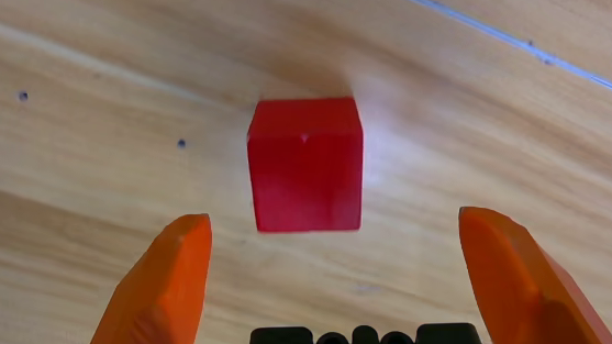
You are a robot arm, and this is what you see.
A gripper closing on the red cube needs an opening of about 39 mm.
The distance from the camera to the red cube is 150 mm.
